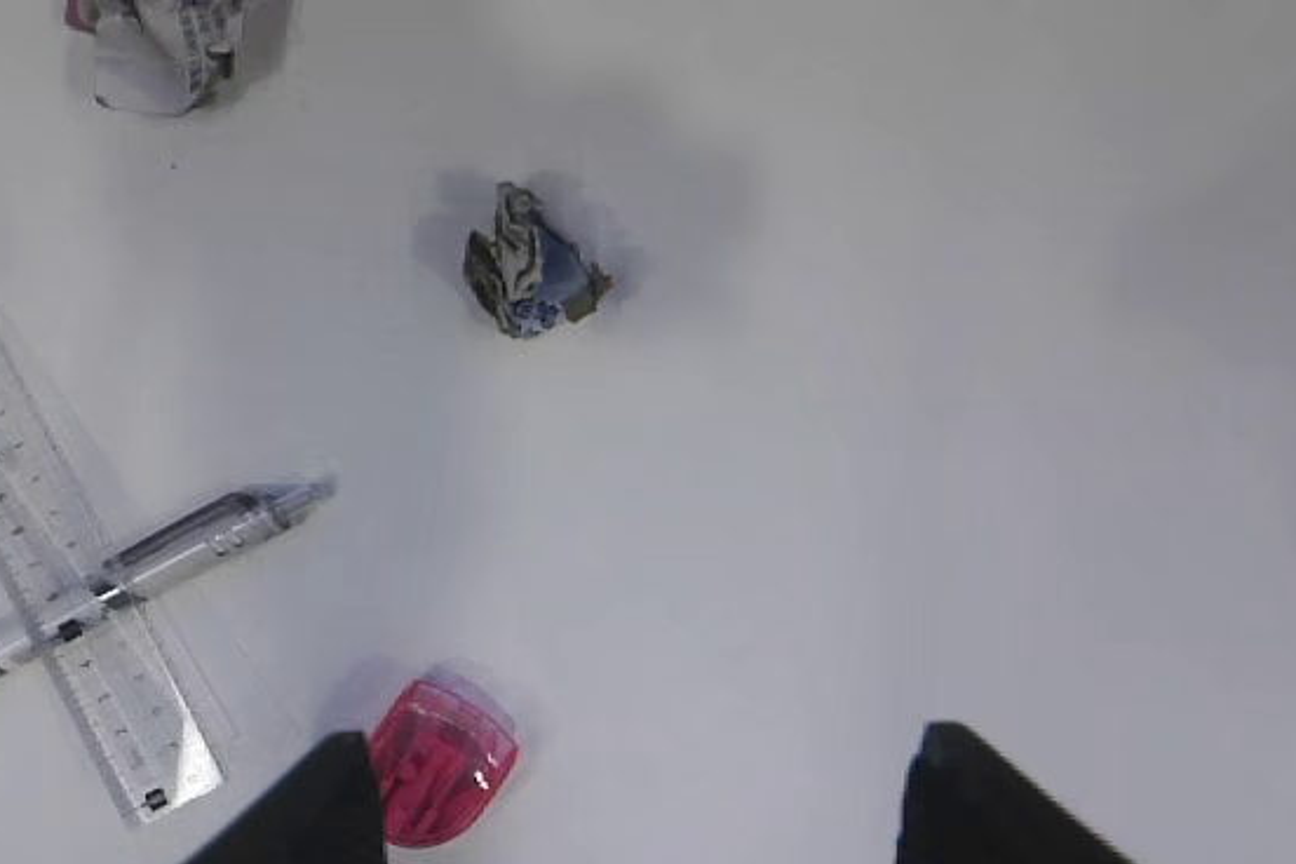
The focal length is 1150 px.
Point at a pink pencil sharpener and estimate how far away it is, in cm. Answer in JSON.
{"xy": [444, 766], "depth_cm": 31.1}
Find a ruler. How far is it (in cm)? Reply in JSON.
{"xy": [45, 538], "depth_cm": 31.2}
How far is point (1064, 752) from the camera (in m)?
0.33
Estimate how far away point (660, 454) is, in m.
0.32
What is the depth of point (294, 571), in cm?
31.9
